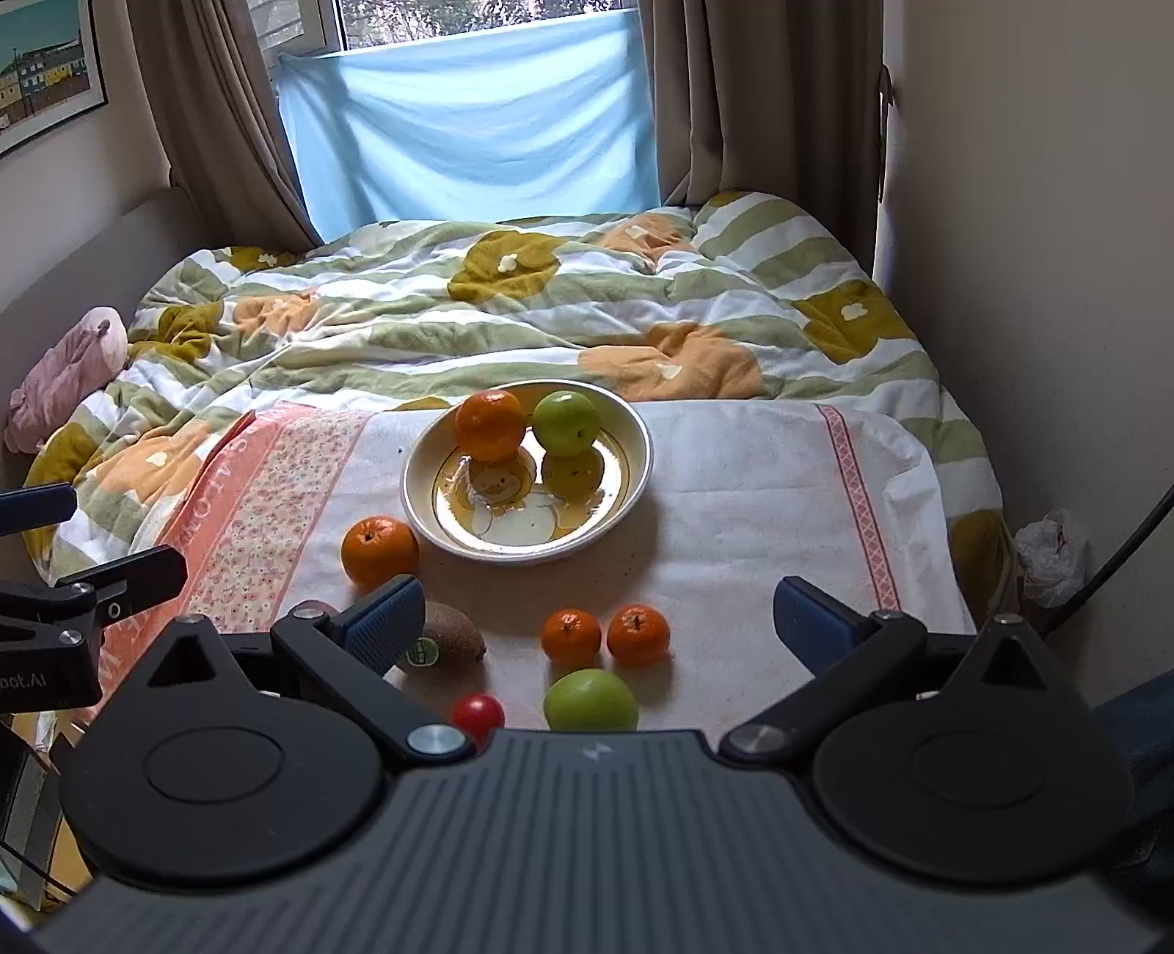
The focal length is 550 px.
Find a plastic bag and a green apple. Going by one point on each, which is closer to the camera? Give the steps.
Plastic bag: at (1054, 544), depth: about 60.3 cm
Green apple: at (564, 422), depth: about 43.5 cm
Depths: 43.5 < 60.3
Answer: green apple
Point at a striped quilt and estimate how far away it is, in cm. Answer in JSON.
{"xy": [735, 296], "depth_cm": 92.7}
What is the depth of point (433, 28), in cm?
120.5
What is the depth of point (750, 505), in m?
0.41
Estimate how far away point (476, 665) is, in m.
0.34
